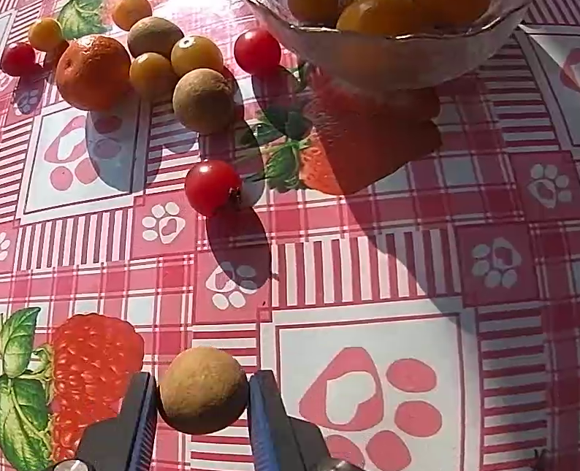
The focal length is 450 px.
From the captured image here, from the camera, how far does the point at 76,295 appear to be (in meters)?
0.176

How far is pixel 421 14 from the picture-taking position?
6.10 inches

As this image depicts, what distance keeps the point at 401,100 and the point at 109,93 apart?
5.11 inches

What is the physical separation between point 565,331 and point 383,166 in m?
0.091

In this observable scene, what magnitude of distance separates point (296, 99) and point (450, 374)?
0.123 metres

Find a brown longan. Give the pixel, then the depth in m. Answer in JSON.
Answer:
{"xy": [201, 388], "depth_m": 0.106}

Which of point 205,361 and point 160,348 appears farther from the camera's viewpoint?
point 160,348

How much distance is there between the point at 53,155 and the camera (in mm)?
205

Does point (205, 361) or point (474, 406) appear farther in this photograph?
point (474, 406)

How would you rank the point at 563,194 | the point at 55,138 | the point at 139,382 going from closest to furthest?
the point at 139,382
the point at 563,194
the point at 55,138

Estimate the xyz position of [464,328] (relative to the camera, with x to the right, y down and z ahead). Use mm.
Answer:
(61, 30, 144)

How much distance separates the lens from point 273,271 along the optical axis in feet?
0.534

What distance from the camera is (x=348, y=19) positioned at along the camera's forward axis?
15.7 centimetres

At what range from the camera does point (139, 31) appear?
0.189 metres

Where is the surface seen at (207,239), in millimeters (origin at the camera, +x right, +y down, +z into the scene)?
(-32, 2, 172)

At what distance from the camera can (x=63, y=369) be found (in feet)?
0.543

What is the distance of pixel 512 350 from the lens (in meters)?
0.138

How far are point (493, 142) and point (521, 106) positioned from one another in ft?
0.080
